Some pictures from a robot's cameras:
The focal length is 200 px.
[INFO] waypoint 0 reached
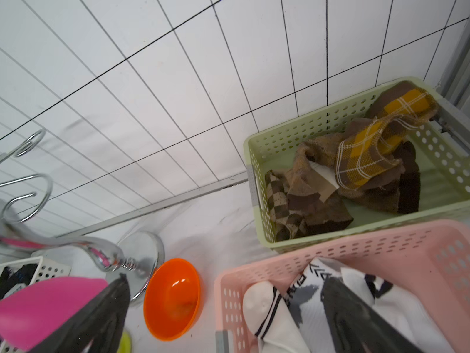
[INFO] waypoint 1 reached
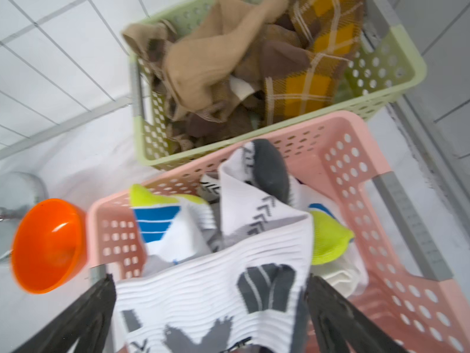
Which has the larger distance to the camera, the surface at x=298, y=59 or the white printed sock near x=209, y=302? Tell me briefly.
The surface at x=298, y=59.

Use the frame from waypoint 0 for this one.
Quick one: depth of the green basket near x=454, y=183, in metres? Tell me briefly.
It's roughly 0.303 m from the lens.

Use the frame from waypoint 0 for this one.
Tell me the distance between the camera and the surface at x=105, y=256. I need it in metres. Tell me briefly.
About 0.370 m.

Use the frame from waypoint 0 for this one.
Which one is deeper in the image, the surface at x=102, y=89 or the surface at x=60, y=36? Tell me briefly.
I'd go with the surface at x=102, y=89.

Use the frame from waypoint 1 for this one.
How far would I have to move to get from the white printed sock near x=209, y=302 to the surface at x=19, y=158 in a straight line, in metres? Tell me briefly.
~0.459 m

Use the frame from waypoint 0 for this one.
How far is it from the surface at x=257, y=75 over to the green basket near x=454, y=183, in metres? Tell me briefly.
They're about 0.324 m apart.

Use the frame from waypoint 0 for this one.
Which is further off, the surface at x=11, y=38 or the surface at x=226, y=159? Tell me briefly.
The surface at x=226, y=159, by depth.

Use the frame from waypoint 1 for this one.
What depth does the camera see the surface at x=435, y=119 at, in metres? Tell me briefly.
Close to 0.313 m.

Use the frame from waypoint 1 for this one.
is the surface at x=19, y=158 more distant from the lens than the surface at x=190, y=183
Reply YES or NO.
YES.

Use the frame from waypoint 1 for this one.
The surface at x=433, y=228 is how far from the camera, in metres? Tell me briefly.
The camera is 0.248 m from the surface at x=433, y=228.

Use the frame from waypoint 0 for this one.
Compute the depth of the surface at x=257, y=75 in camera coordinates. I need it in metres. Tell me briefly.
Around 0.316 m.

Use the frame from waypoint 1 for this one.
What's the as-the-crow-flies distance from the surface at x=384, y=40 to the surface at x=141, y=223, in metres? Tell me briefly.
About 0.304 m.

